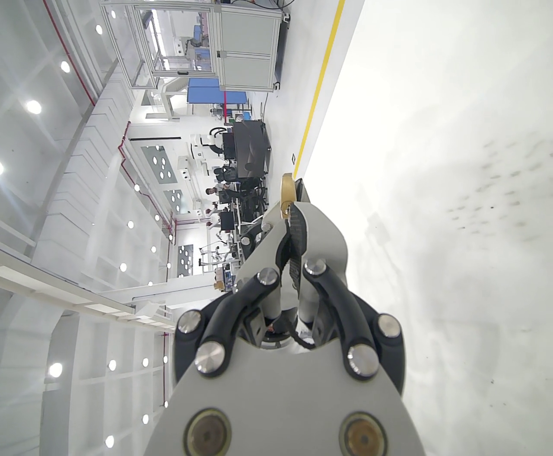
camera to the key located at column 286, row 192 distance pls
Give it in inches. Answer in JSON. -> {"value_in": 6.1}
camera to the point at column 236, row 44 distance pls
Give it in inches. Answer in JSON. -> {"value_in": 98.7}
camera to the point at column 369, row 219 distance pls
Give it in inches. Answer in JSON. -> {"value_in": 13.4}
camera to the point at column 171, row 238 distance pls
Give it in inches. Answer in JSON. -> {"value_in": 253.0}
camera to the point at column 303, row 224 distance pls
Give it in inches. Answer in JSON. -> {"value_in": 4.3}
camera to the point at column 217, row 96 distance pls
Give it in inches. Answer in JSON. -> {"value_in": 167.1}
